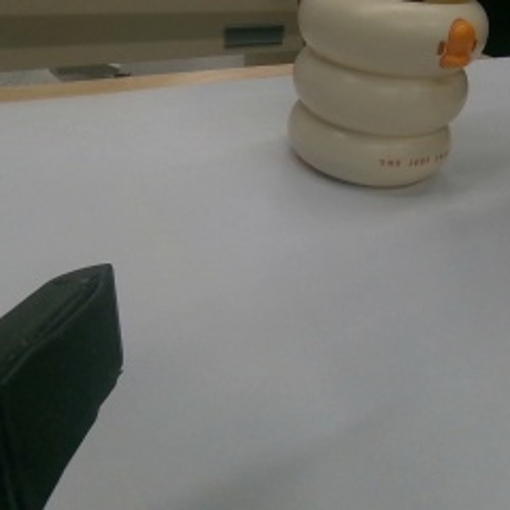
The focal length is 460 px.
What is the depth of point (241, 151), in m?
0.302
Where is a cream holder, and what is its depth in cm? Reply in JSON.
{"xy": [385, 56], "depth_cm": 22.8}
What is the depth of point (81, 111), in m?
0.331
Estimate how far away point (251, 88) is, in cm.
39.8
